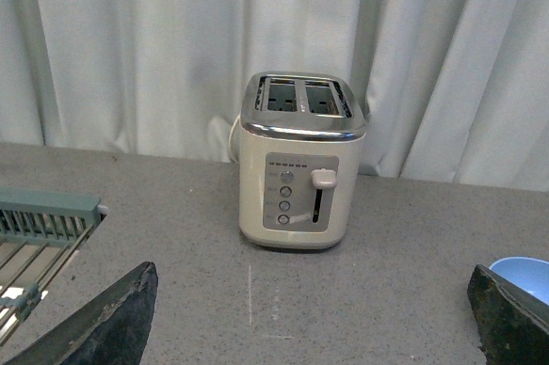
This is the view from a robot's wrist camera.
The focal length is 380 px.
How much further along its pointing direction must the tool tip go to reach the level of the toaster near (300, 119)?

34.4 cm

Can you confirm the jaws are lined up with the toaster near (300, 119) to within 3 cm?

no

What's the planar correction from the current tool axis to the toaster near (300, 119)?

right: 2.0 cm; down: 6.1 cm

